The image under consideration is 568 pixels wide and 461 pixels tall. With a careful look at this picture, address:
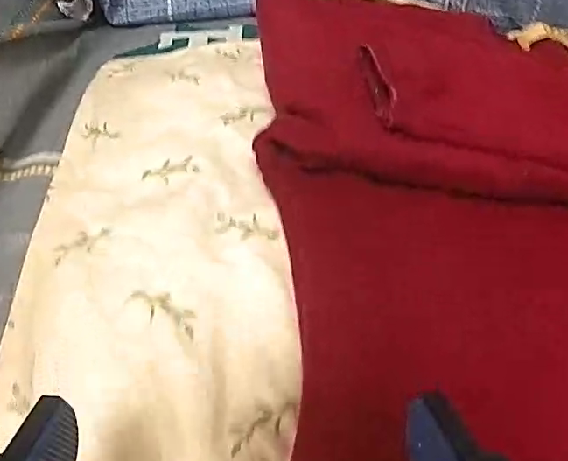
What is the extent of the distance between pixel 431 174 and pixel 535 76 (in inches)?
4.68

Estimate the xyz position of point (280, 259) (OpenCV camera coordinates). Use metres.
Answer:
(-0.001, 0.010, 0.191)

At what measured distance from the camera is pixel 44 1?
305 millimetres

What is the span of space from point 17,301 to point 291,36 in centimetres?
17.7

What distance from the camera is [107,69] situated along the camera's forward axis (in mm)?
310

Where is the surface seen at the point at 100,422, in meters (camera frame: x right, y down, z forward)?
(-0.055, 0.058, 0.148)

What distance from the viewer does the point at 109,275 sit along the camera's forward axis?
0.616 ft

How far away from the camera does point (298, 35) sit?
10.14 inches

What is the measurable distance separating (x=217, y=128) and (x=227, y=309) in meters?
0.101

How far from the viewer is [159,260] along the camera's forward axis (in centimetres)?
19.2

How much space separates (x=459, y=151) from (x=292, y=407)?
0.121 meters

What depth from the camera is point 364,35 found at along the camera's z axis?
0.863ft

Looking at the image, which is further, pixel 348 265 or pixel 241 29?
pixel 241 29

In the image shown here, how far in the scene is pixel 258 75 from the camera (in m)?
0.284

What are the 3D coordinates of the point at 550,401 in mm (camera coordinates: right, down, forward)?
(86, 53, 150)

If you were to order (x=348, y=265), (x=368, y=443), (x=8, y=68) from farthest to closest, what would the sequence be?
(x=8, y=68), (x=348, y=265), (x=368, y=443)

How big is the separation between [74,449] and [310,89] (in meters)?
0.171

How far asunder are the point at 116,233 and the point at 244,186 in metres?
0.054

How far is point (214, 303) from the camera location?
17.8 centimetres

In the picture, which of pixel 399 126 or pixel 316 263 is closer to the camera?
pixel 316 263

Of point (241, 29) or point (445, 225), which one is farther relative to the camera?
point (241, 29)

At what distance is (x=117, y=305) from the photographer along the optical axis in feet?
0.581

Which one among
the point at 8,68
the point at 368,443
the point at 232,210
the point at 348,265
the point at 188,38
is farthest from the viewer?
the point at 188,38
